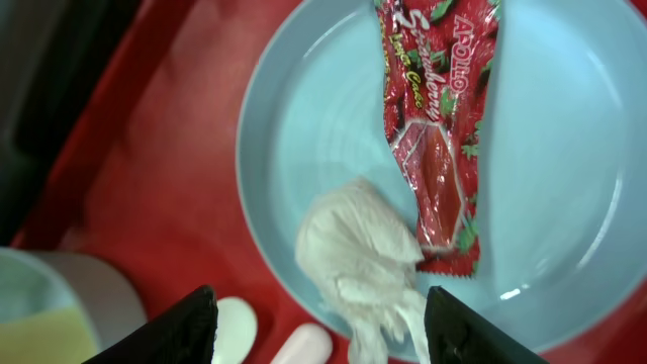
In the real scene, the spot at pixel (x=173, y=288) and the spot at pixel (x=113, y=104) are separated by 111 mm, point to point.
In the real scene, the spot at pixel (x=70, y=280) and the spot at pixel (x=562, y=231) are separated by 225 mm, point to point.
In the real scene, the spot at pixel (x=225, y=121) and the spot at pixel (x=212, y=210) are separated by 50 mm, point to point.
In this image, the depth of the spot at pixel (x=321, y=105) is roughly 170 mm.
